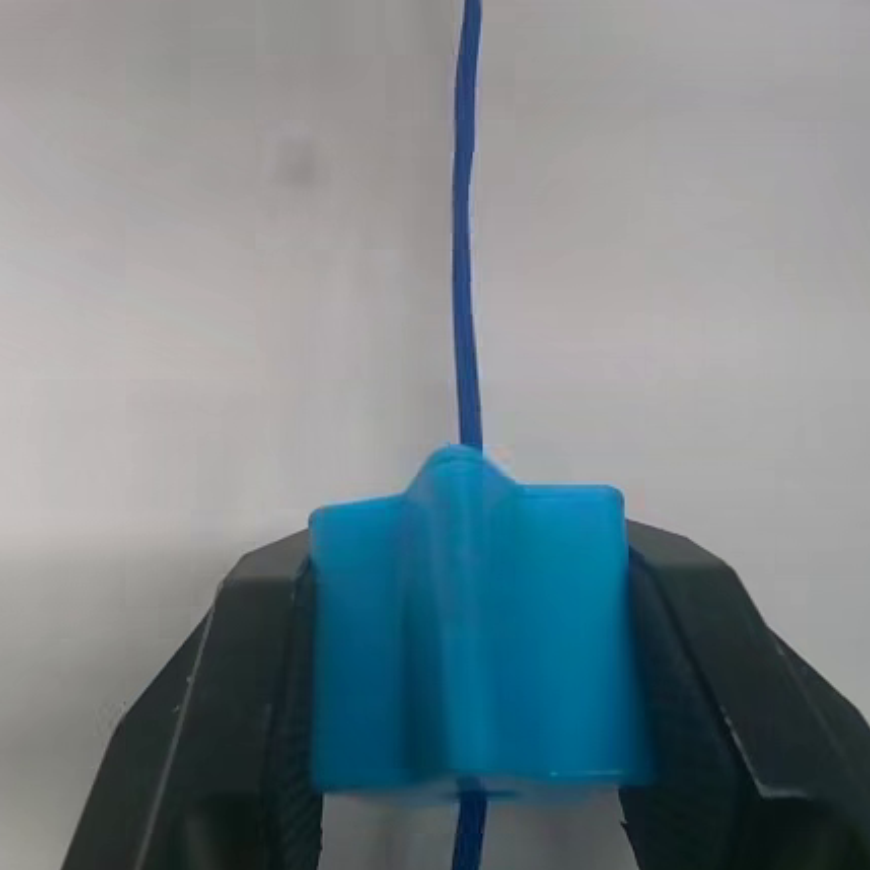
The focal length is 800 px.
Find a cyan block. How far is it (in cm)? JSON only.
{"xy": [473, 643], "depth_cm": 7.2}
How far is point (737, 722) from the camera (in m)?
0.061
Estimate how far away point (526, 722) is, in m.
0.072
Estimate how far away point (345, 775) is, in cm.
7.5
